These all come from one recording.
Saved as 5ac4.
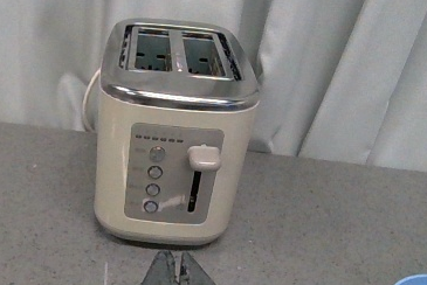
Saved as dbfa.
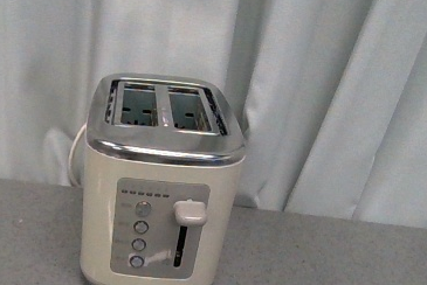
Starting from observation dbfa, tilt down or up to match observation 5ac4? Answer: Down.
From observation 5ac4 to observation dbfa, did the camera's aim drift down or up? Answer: Up.
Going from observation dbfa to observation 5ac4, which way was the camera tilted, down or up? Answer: Down.
